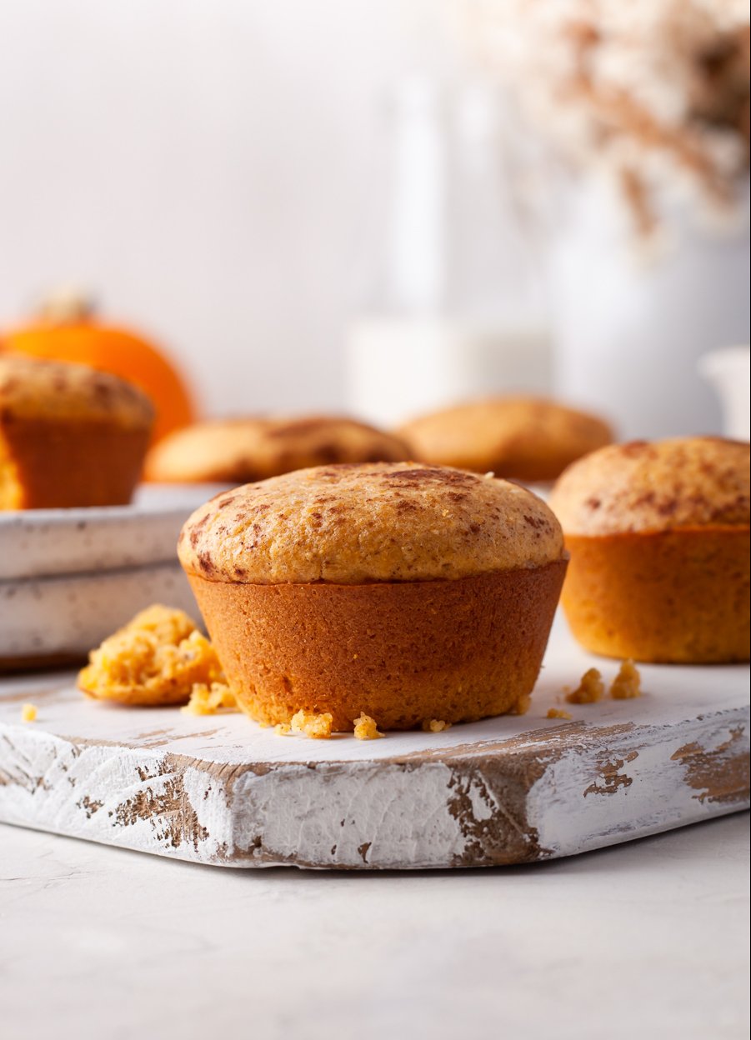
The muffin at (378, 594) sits 40 centimeters from the camera.
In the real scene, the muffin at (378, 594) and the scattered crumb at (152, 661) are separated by 6 centimeters, point to point.
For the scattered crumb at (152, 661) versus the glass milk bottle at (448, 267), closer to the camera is the scattered crumb.
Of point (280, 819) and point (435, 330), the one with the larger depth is point (435, 330).
